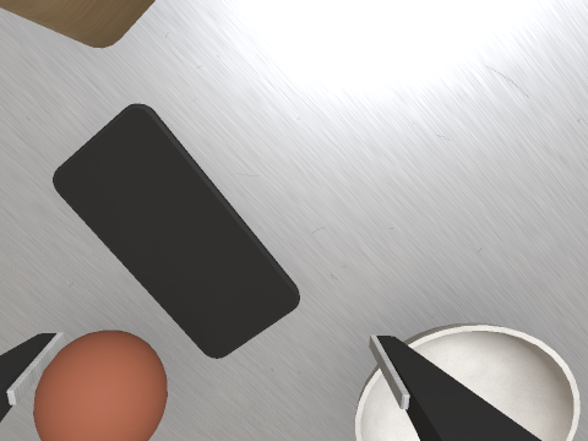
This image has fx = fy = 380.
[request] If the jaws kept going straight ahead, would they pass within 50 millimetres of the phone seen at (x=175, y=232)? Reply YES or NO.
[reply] YES.
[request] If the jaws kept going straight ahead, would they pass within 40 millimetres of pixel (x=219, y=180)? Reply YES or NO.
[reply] YES.
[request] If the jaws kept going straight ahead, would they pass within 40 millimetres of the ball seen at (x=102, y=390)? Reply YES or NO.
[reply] NO.
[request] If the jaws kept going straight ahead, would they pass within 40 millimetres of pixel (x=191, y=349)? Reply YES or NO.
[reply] NO.
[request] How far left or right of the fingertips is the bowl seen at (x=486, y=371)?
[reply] Laterally, the bowl seen at (x=486, y=371) lies away from the gripper tips by 15.0 centimetres right.
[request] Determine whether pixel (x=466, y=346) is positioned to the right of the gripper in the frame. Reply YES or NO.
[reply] YES.
